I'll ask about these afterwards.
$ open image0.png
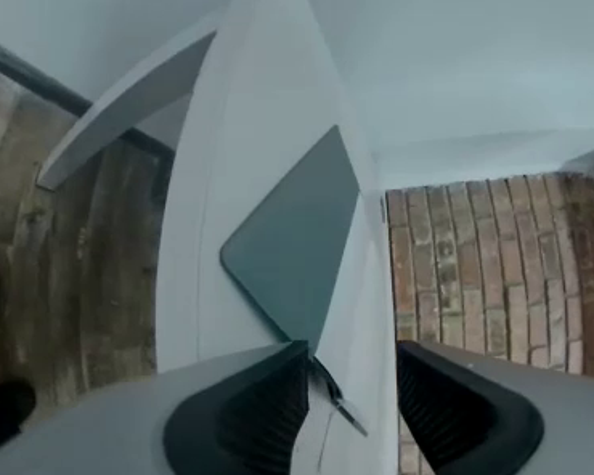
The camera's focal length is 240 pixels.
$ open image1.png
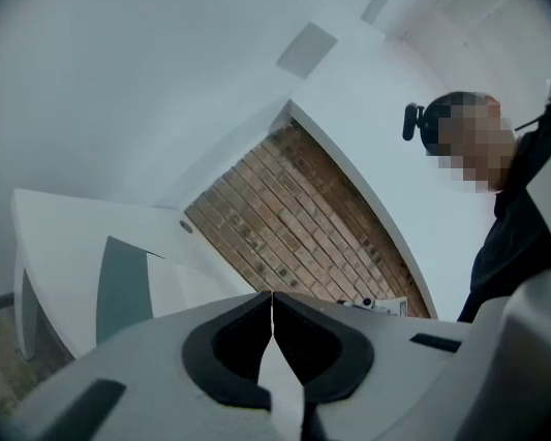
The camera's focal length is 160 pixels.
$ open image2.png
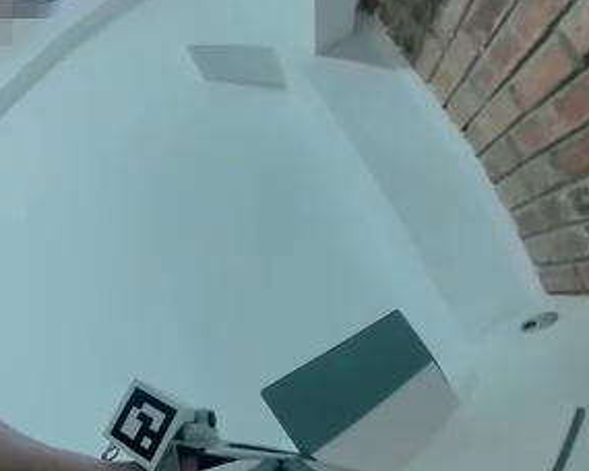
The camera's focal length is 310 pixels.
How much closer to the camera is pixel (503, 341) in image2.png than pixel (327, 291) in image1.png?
28.3 cm
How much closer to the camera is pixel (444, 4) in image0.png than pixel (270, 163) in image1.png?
44.5 cm
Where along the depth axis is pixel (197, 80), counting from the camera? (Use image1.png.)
33.8 cm
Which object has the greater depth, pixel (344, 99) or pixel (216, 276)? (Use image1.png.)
pixel (344, 99)
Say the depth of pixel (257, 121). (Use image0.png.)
14.1 cm
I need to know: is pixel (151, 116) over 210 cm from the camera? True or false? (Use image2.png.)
false
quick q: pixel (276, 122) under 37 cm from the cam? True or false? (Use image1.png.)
false
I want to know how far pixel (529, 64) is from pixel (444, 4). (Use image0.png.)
26.9 cm
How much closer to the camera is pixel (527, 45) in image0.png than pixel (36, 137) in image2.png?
64.5 cm
